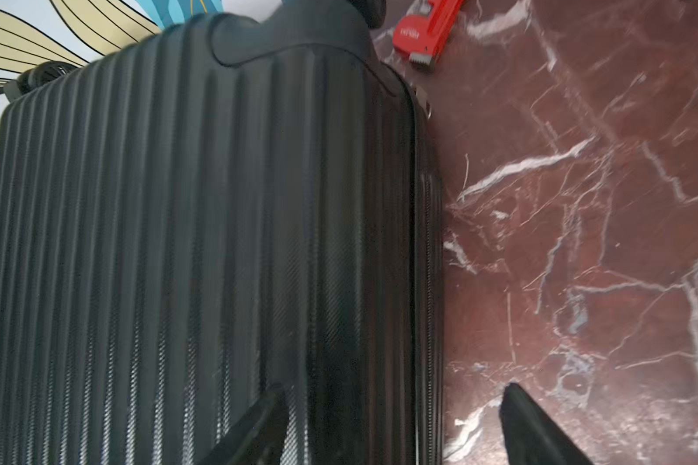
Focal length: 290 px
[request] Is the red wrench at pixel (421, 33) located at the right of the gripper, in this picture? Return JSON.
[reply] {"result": true}
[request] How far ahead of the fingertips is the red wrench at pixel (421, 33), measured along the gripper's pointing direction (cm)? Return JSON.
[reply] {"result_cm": 22.9}
